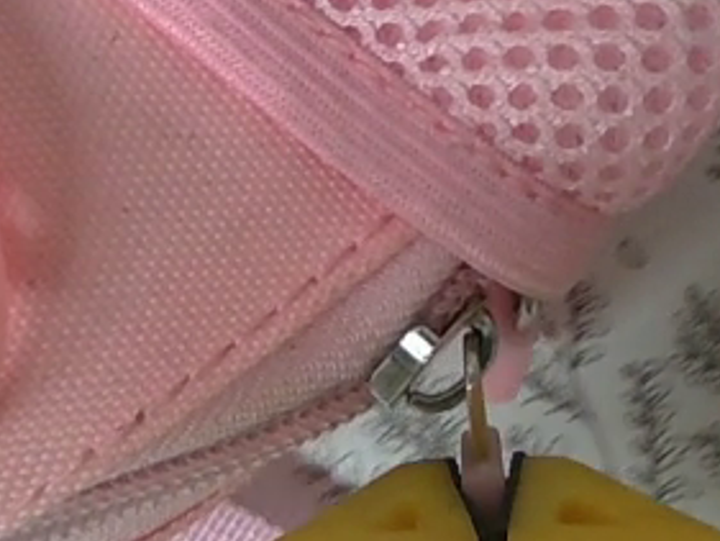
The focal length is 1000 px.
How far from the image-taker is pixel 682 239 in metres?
0.13

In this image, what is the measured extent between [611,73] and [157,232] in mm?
36

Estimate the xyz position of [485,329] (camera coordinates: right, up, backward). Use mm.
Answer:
(12, -6, -97)

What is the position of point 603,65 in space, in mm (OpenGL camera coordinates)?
(19, 16, -75)

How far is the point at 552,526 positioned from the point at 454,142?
0.100 ft

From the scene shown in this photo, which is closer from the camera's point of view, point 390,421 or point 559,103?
point 559,103

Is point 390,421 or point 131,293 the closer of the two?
point 131,293

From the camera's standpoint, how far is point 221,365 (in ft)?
0.26

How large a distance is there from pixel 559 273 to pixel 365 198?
0.056 ft

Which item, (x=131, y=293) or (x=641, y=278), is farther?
(x=641, y=278)

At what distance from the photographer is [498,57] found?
0.07 m

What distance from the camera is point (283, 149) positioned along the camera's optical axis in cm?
7.7

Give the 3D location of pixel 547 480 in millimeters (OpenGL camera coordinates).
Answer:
(16, -18, -87)

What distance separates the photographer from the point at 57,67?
0.07m

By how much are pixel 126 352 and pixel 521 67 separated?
36mm

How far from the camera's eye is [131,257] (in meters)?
0.08

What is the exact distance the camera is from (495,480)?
0.09 metres

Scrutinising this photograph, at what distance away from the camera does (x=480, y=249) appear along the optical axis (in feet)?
0.26

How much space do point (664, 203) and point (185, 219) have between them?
7.5 cm

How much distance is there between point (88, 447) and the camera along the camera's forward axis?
0.08m
